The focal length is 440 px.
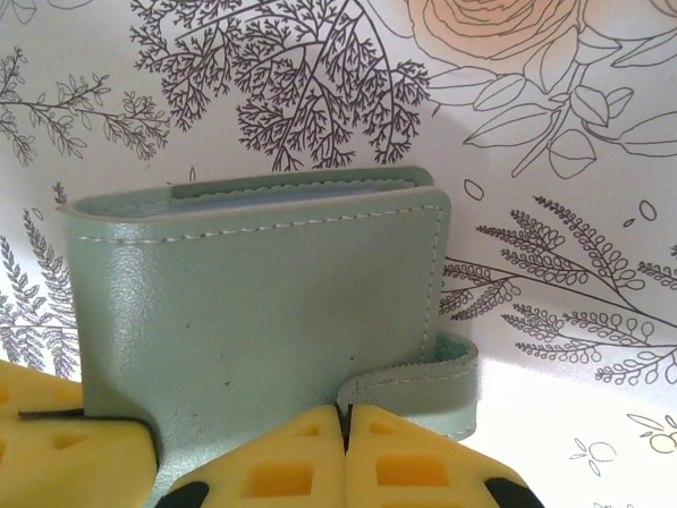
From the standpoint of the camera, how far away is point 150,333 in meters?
0.081

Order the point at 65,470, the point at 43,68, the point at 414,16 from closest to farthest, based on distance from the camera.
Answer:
the point at 65,470 < the point at 414,16 < the point at 43,68

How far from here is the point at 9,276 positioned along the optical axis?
6.36 inches

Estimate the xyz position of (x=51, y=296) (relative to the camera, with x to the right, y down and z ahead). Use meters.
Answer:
(-0.103, 0.015, 0.157)

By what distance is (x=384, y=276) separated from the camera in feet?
0.300

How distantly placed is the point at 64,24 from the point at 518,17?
0.120 meters

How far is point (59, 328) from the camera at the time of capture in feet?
0.525

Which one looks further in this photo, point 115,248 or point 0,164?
point 0,164

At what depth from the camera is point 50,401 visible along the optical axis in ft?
0.278

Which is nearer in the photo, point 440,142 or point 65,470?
point 65,470

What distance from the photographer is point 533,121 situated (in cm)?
9.2

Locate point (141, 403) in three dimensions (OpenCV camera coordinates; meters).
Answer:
(-0.038, 0.029, 0.085)

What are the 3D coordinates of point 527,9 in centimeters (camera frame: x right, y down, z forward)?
(3.8, -4.8, 8.7)

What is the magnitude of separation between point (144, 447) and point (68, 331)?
0.318 feet

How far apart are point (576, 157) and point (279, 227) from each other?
63 millimetres

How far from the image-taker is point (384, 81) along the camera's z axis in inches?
3.93

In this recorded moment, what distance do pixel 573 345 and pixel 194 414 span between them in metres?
0.085

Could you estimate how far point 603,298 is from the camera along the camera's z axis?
0.316ft

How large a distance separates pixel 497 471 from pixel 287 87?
92 millimetres

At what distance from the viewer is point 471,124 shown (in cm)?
9.6

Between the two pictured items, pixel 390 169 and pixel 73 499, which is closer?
pixel 73 499

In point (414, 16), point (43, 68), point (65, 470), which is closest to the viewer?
point (65, 470)
